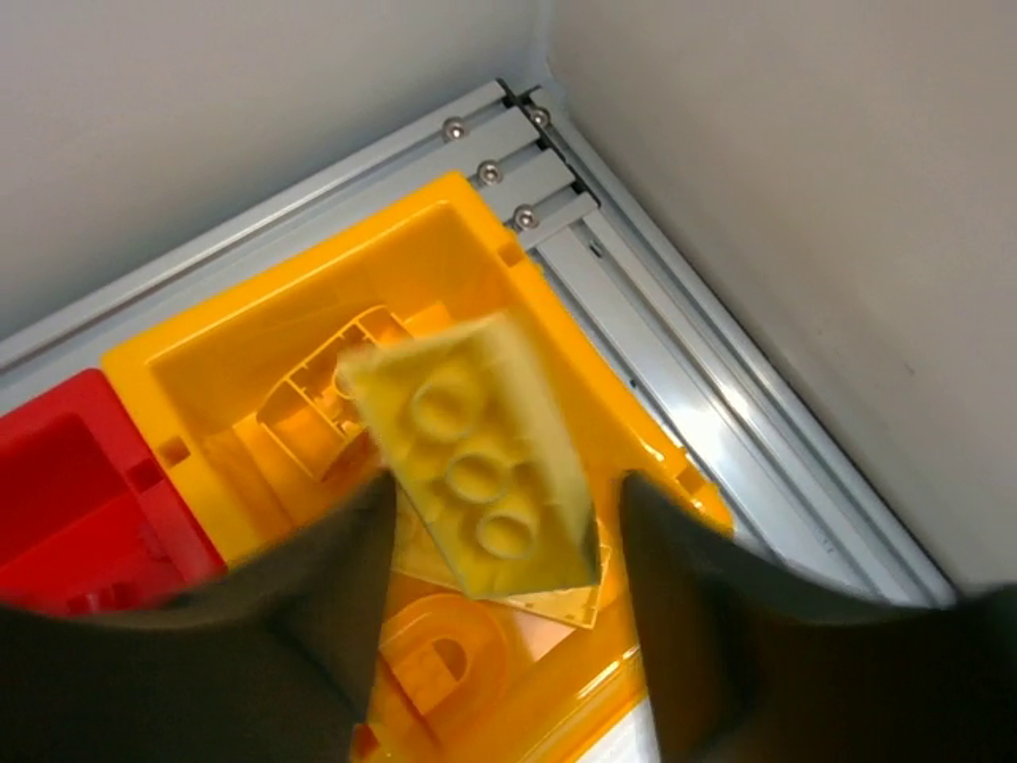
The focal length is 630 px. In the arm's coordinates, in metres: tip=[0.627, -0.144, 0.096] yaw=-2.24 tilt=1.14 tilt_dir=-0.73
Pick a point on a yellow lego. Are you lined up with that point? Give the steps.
Yellow lego: pixel (456, 406)
Where the gripper would land, going straight down: (505, 480)
Offset right in the image ~ -0.013 m
Offset up in the image ~ 0.011 m
Image right, in the arm's axes = (cos(yaw), sin(yaw)) = (cos(-2.24), sin(-2.24)) = (-0.620, -0.784)
Image up, in the arm's axes = (-sin(yaw), cos(yaw)) = (0.784, -0.620)
Move = offset right * image right + offset up * image up = -0.013 * (-0.620, -0.784) + 0.011 * (0.784, -0.620) = (0.017, 0.003) m
Goal = tip + move = (0.627, -0.144) + (0.017, 0.003) = (0.644, -0.141) m
Distance to move = sqrt(0.017**2 + 0.003**2) = 0.017 m
Lined up (within 0.02 m)? 0.017 < 0.02, so yes
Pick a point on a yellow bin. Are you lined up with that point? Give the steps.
Yellow bin: pixel (228, 390)
Where the gripper would land, going straight down: (505, 480)
Offset right in the image ~ -0.090 m
Offset up in the image ~ 0.041 m
Image right, in the arm's axes = (cos(yaw), sin(yaw)) = (cos(-2.24), sin(-2.24)) = (-0.620, -0.784)
Image up, in the arm's axes = (-sin(yaw), cos(yaw)) = (0.784, -0.620)
Move = offset right * image right + offset up * image up = -0.090 * (-0.620, -0.784) + 0.041 * (0.784, -0.620) = (0.088, 0.045) m
Goal = tip + move = (0.627, -0.144) + (0.088, 0.045) = (0.715, -0.099) m
Distance to move = sqrt(0.088**2 + 0.045**2) = 0.099 m
Lined up (within 0.02 m)? 0.099 >= 0.02, so no
